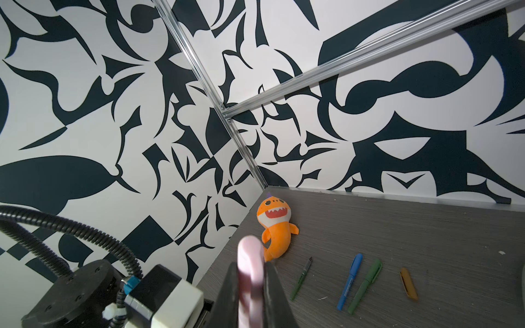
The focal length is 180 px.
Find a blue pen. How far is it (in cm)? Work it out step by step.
Pixel: (349, 281)
Edges: (338, 309), (360, 253)
Apparent size = √((360 − 338)² + (309 − 253)²) = 60 px
True size ≈ 13.8 cm
Distance = focal length × true size ÷ apparent size = 180 × 13.8 ÷ 60 = 41.4 cm
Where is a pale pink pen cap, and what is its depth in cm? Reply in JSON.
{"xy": [249, 253], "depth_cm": 8.6}
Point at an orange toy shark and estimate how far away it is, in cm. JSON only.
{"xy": [275, 224], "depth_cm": 62.0}
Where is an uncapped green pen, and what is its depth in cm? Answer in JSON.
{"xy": [302, 279], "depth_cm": 50.2}
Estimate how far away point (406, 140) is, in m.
0.480
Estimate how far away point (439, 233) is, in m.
0.433
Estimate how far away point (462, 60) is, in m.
0.347
